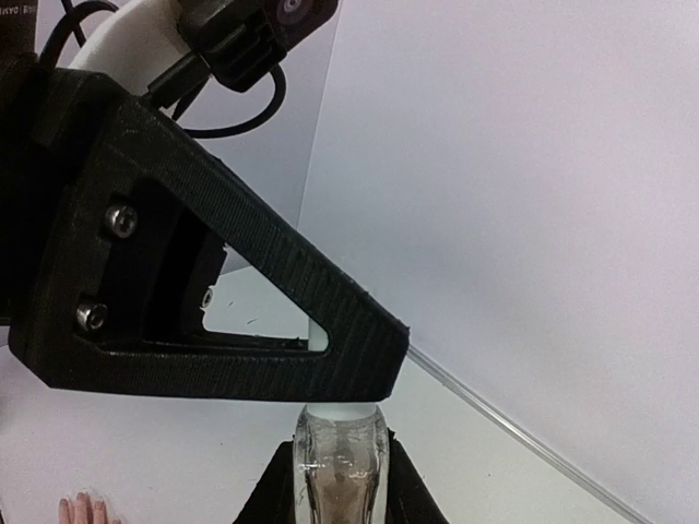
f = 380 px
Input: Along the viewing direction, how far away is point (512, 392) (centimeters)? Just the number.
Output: 59.5
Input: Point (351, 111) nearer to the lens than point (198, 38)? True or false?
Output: false
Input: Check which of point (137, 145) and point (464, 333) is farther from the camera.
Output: point (464, 333)
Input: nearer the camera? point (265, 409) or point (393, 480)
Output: point (393, 480)
